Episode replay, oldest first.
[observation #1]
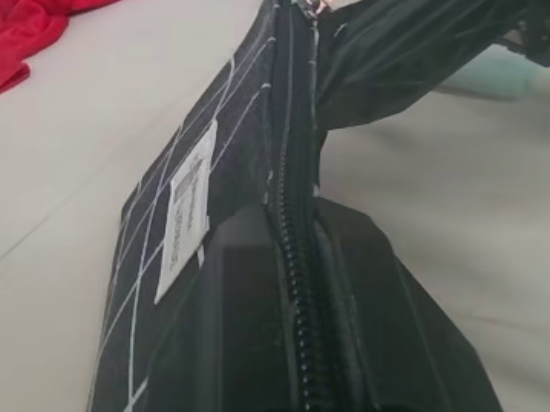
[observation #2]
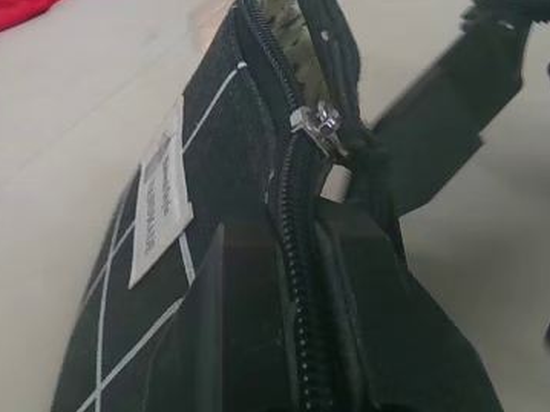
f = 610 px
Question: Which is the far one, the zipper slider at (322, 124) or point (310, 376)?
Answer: The zipper slider at (322, 124)

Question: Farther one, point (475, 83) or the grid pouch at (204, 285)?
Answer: Point (475, 83)

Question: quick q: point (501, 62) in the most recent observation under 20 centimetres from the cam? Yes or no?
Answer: Yes

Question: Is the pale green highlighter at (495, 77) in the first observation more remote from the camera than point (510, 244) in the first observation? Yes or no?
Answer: Yes

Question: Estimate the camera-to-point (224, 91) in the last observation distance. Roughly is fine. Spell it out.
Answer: Fourteen centimetres

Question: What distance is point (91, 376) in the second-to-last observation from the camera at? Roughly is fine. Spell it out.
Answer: Twenty centimetres

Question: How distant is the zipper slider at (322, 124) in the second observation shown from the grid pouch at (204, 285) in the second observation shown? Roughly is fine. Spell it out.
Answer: Four centimetres

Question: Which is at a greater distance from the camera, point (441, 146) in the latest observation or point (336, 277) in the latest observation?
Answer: Point (441, 146) in the latest observation

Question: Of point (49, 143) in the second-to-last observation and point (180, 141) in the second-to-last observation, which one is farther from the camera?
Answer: Point (49, 143) in the second-to-last observation

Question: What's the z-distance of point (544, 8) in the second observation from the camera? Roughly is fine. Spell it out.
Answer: Fourteen centimetres

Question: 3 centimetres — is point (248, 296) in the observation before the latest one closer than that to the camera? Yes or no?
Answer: No

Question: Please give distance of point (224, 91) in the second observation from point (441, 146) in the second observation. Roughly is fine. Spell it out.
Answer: Six centimetres

